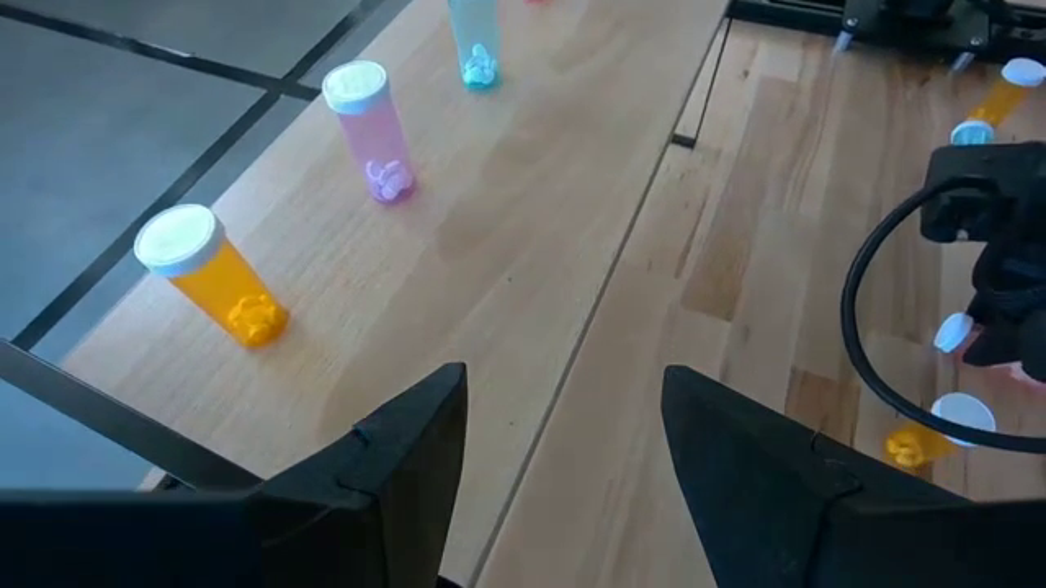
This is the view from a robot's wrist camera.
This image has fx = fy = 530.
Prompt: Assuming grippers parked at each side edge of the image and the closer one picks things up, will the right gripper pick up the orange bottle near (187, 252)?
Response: No.

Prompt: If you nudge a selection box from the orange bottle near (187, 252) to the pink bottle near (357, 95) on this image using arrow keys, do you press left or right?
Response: Right.

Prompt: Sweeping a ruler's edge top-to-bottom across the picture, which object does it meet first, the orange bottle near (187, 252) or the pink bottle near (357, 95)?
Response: The pink bottle.

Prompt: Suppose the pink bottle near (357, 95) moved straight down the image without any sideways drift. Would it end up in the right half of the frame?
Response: No.

